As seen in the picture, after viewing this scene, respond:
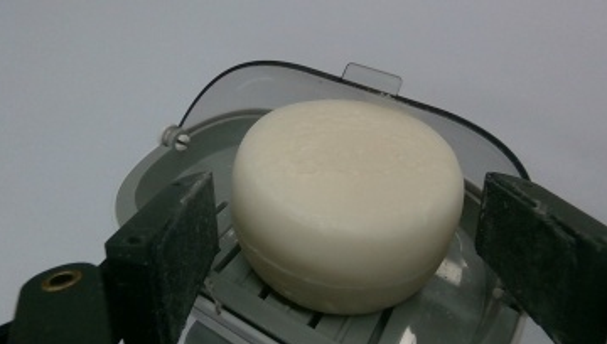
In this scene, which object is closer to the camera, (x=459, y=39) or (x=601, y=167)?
(x=601, y=167)

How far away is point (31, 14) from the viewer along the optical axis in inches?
11.50

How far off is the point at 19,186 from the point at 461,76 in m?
0.243

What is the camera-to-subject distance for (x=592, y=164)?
0.487ft

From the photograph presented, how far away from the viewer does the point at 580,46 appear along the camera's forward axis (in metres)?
0.178

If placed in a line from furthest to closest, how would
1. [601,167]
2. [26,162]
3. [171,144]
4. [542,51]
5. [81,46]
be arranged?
[81,46]
[26,162]
[542,51]
[601,167]
[171,144]

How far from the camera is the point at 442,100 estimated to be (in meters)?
0.178

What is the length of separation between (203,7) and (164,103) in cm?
8.2

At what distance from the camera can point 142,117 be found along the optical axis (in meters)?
0.212

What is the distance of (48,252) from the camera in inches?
7.08

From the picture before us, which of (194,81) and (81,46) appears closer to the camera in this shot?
(194,81)

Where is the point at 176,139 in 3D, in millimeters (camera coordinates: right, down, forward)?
(-41, -11, 119)

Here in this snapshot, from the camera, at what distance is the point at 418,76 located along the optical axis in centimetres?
18.8

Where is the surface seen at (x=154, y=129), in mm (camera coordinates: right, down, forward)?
(-82, -24, 206)

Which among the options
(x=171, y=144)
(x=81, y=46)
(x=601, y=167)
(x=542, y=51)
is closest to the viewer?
(x=171, y=144)

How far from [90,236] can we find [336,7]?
0.614ft

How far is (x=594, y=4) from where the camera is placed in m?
0.189

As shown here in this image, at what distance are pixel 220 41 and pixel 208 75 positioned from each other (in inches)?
1.11

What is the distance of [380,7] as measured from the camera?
218 mm

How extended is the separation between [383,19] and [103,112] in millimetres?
174

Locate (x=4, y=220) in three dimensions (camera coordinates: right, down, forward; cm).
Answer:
(-15.6, 2.5, 19.5)

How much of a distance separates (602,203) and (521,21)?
10.8 centimetres

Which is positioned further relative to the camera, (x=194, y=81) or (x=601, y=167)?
(x=194, y=81)
